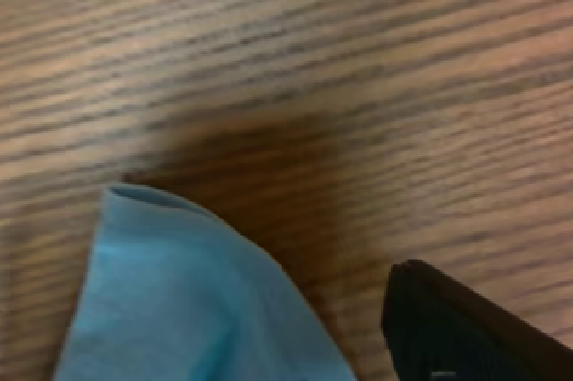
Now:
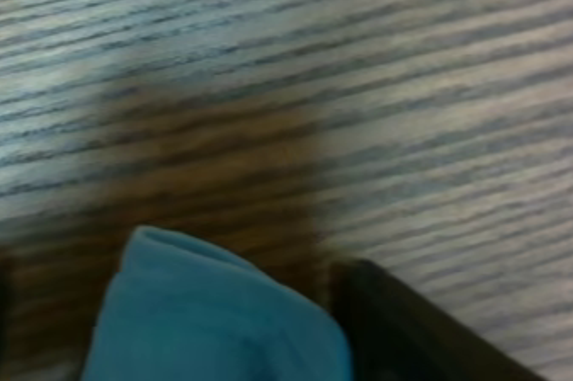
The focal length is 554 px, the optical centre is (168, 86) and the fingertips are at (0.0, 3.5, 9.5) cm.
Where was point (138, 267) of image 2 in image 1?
[112, 216]
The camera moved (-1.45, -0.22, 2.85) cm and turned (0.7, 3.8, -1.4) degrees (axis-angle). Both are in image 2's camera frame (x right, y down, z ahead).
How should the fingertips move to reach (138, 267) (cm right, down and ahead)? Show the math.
Match in image 1: (112, 216)
Lens distortion: small
Without the rotation = (112, 216) rotated by (-0.7, -3.8, 1.4) degrees = (71, 223)
Disparity in x = 71 - 138 = -67 px
Pixels from centre = 71 - 168 = -97 px
Depth = (focal length · move right - pixels from centre · move ahead) / disparity = (554 · (-1.45) - (-97) · 2.85) / (-67) = (-803.3 - (-276.45)) / (-67) = -526.85 / (-67) = 7.9 cm
Right of the camera = (x - centre x) · depth / focal length = (138 - 168) · 7.9 / 554 = -0.4 cm
Down from the camera = (y - centre y) · depth / focal length = (267 - 86) · 7.9 / 554 = 2.6 cm
From the fingertips = (right, down, depth) - fingertips = (-0.4, 2.6, 7.9) - (0.0, 3.5, 9.5) = (-0.4, -0.9, -1.6) cm
Between the fingers? maybe
